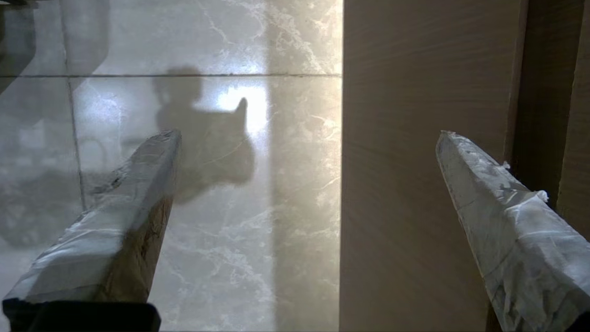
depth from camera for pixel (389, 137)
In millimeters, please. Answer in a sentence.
The camera sees pixel (389, 137) at a depth of 323 mm.
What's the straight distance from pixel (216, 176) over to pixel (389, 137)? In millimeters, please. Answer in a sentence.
The segment joining pixel (216, 176) and pixel (389, 137) has a length of 360 mm.
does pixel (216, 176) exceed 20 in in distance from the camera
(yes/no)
Yes
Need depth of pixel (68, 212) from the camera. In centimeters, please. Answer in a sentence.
Pixel (68, 212) lies at roughly 56 cm from the camera.
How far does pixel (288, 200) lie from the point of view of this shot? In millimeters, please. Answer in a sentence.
From the viewpoint of this photo, pixel (288, 200) is 635 mm away.
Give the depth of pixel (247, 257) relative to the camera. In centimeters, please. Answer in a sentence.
The camera sees pixel (247, 257) at a depth of 64 cm.
